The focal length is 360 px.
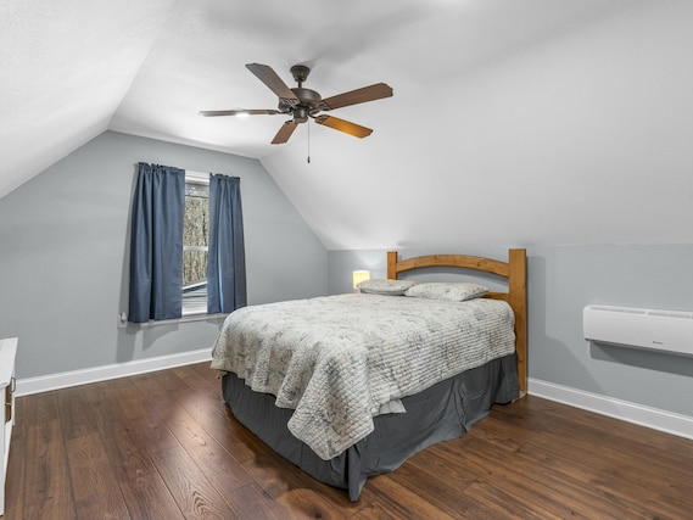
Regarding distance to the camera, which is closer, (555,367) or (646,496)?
(646,496)

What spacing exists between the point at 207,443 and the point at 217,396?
2.78 feet

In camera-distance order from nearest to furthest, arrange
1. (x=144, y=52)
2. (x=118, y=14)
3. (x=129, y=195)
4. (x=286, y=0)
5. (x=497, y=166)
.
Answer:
(x=118, y=14), (x=286, y=0), (x=144, y=52), (x=497, y=166), (x=129, y=195)

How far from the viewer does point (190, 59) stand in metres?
2.36

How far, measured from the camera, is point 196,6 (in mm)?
1847

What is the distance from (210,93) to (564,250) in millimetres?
3193

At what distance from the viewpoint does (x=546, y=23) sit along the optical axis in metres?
1.93

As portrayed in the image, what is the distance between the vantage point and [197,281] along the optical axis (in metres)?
4.54

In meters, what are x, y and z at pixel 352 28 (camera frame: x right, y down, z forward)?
(0.03, -1.29, 2.02)

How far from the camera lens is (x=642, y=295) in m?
2.73

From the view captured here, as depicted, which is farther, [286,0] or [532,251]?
[532,251]

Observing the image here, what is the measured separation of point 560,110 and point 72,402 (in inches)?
172

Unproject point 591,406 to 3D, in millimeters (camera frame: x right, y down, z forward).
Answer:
(1957, 1170, 2934)

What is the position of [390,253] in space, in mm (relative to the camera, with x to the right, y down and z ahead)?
(538, -75, 4486)

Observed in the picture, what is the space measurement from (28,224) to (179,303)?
4.98 ft

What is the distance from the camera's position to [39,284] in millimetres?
3297

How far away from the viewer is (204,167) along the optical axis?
4.30 m

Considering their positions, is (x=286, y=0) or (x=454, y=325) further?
(x=454, y=325)

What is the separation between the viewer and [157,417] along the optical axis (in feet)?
9.16

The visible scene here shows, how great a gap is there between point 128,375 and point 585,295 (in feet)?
14.4

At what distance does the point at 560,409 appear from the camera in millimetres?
2945

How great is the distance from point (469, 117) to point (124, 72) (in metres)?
2.37

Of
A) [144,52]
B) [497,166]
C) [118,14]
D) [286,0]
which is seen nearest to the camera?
[118,14]
